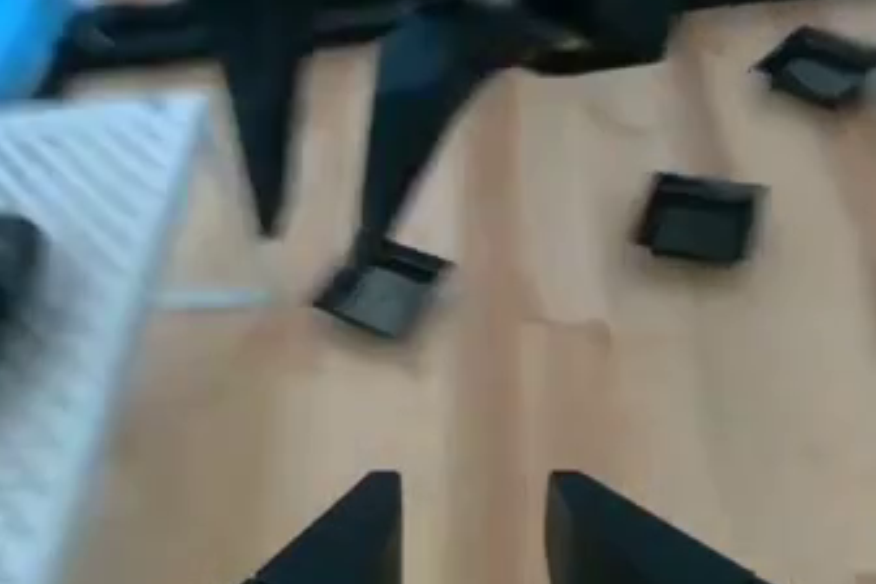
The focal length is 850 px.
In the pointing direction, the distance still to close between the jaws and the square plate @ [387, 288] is 38 centimetres.
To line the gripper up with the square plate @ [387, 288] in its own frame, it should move 2 centimetres to the left and 7 centimetres down.
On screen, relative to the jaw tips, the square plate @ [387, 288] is higher.
